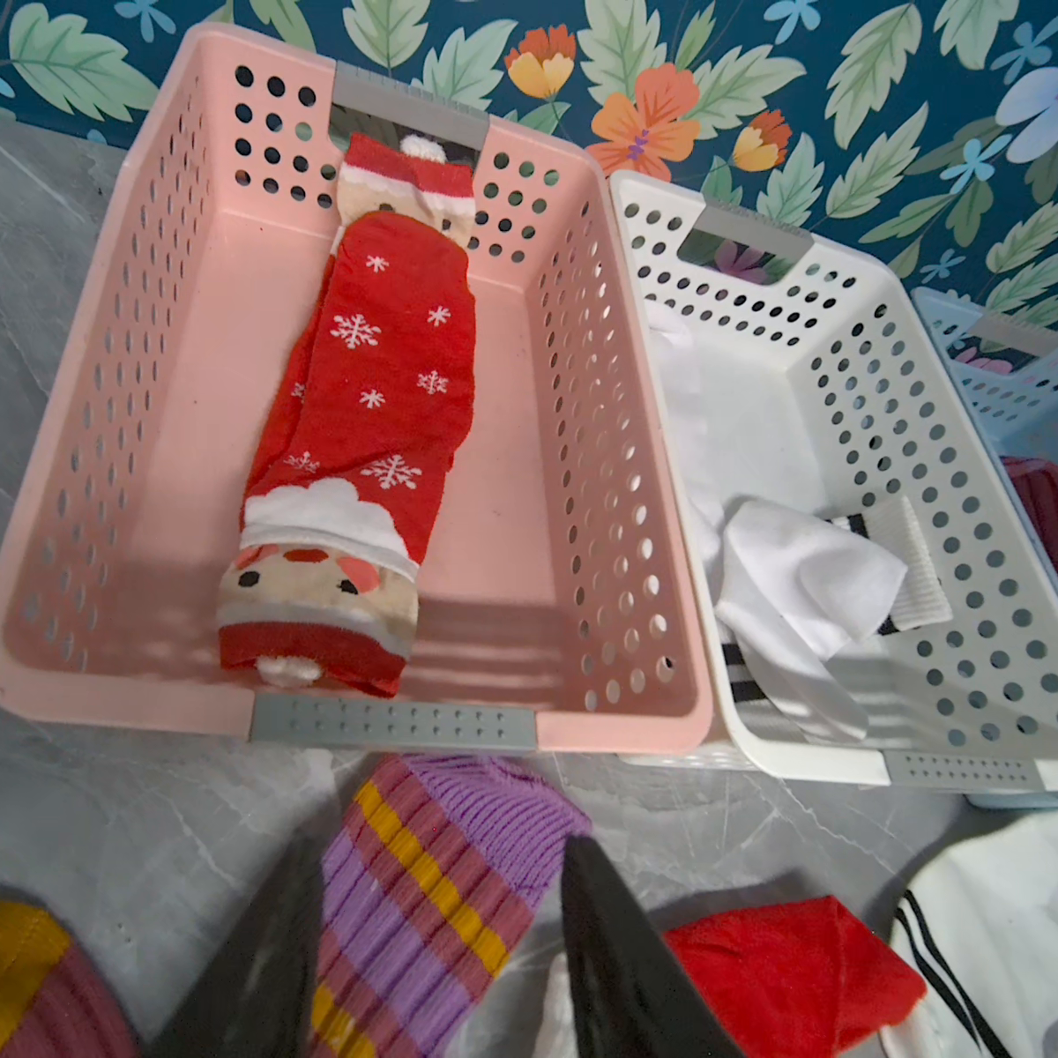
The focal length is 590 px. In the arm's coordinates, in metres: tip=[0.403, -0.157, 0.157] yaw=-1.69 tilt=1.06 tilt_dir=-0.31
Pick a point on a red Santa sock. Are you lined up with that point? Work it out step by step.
Red Santa sock: at (368, 413)
Where the gripper would land if lowered straight down: (328, 901)
Gap right in the picture ≈ -0.007 m (measured in the arm's xy plane; from this camera angle, the point appears right of the landing spot)
Gap up in the picture ≈ 0.184 m
Picture right, in the arm's axes = (cos(yaw), sin(yaw)) = (cos(-1.69), sin(-1.69)) = (-0.119, -0.993)
Picture up, in the arm's axes = (-sin(yaw), cos(yaw)) = (0.993, -0.119)
Move = gap right · picture right + gap up · picture up = -0.007 · (-0.119, -0.993) + 0.184 · (0.993, -0.119) = (0.184, -0.015) m
Target = tip + move = (0.403, -0.157) + (0.184, -0.015) = (0.587, -0.172) m
Distance to move = √(0.184² + (-0.015)²) = 0.185 m
Lined up (within 0.02 m)? 0.185 ≥ 0.02, so no
